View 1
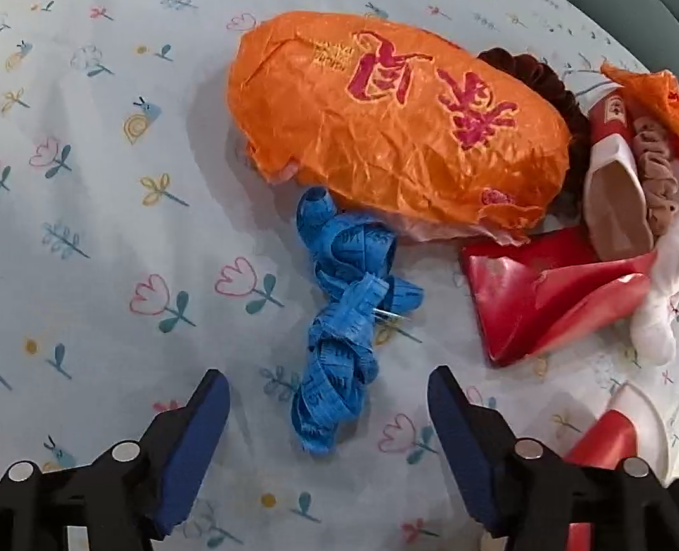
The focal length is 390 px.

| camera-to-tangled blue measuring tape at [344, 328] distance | 11.7 cm. |
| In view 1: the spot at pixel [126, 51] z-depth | 13.9 cm. |
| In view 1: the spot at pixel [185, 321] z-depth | 12.1 cm. |
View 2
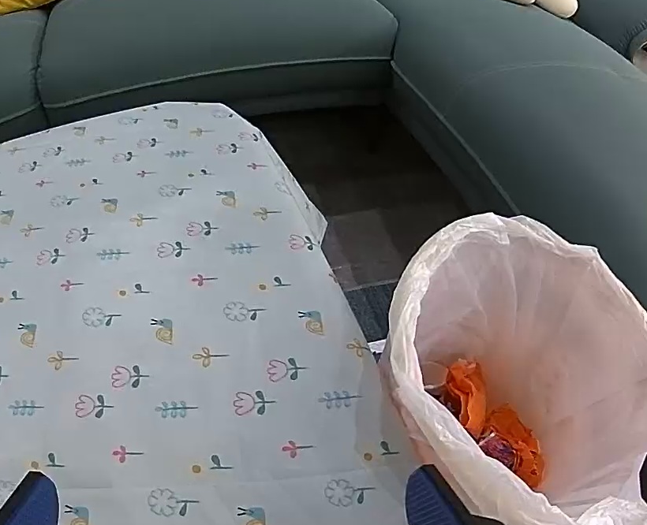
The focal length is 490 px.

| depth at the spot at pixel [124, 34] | 76.8 cm. |
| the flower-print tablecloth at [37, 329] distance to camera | 29.0 cm. |
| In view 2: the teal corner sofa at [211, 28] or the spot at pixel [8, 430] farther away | The teal corner sofa at [211, 28]. |
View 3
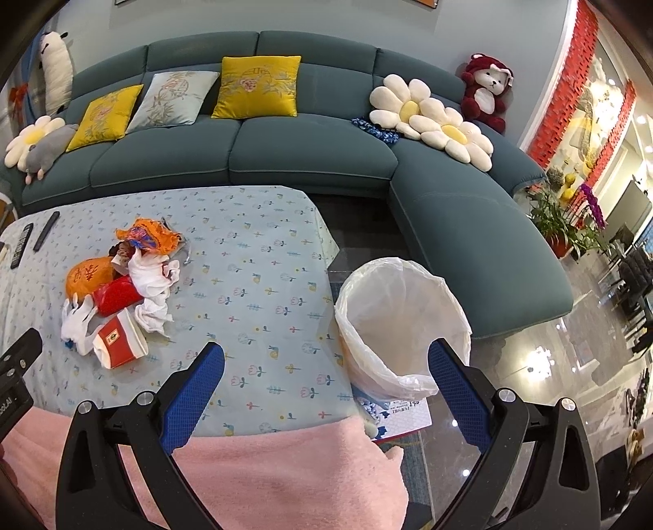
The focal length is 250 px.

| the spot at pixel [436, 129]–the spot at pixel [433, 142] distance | 13.8 cm. |
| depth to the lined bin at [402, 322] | 56.6 cm. |
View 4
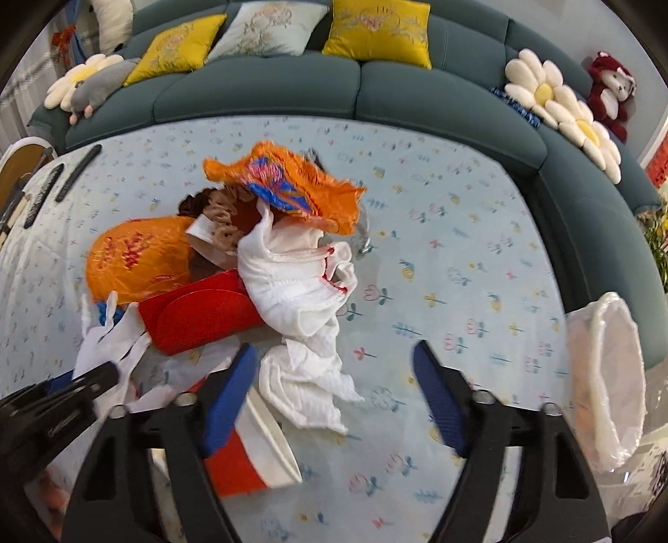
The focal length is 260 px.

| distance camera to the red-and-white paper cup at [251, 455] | 12.1 cm. |
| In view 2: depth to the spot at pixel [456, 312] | 42.3 cm. |
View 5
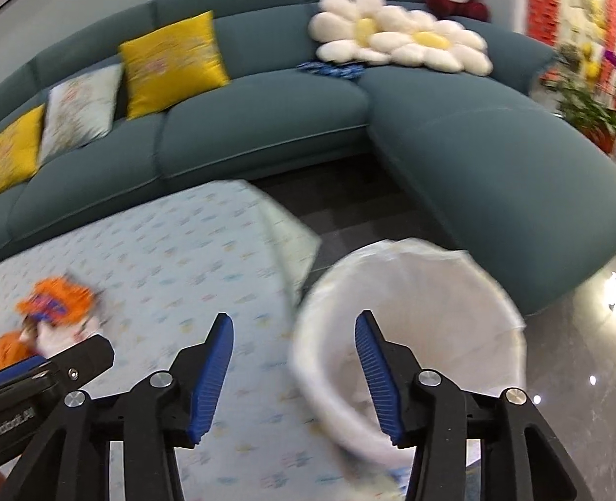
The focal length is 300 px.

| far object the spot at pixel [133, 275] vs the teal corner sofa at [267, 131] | The teal corner sofa at [267, 131]. |
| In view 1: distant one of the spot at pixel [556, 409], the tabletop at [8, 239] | The spot at pixel [556, 409]. |
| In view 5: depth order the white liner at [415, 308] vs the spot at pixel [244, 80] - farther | The spot at pixel [244, 80]. |
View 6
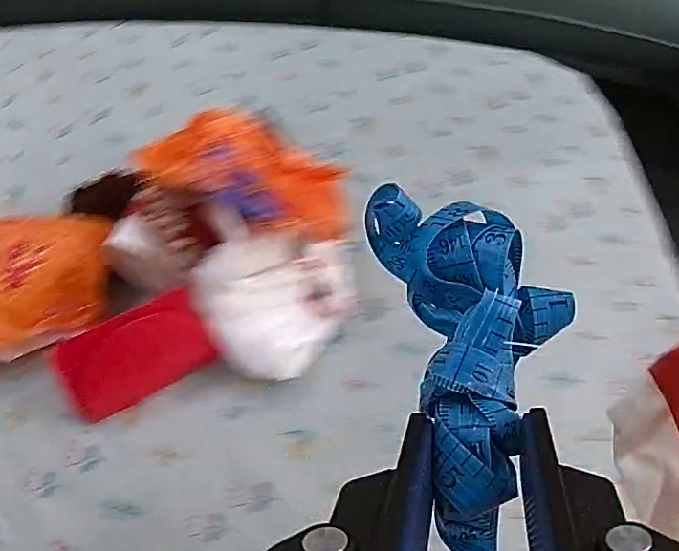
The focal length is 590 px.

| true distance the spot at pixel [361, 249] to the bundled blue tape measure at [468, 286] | 26.2 cm. |
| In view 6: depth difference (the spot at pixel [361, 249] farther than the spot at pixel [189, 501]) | 10.0 cm. |
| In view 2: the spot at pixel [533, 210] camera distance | 64.5 cm. |
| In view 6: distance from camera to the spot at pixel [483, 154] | 45.3 cm. |
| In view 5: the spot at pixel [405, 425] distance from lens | 6.6 cm. |
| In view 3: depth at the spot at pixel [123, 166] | 73.4 cm. |
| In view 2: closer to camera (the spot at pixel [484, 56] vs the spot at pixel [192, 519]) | The spot at pixel [192, 519]. |
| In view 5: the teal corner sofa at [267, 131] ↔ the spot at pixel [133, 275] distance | 61.8 cm. |
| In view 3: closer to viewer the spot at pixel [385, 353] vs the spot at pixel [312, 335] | The spot at pixel [312, 335]. |
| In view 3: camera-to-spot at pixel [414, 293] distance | 51.5 cm. |
